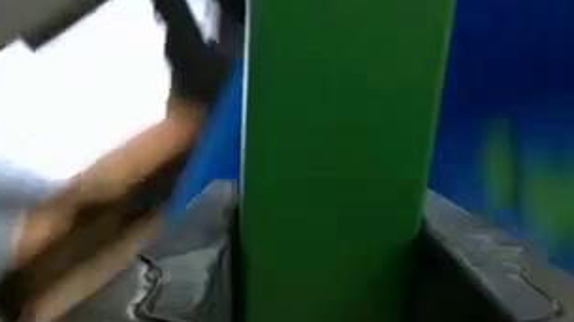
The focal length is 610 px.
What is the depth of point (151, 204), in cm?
77.0
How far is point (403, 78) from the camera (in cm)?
7.9
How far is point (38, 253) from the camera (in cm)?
77.6
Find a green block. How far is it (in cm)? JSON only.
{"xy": [352, 0], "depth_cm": 7.5}
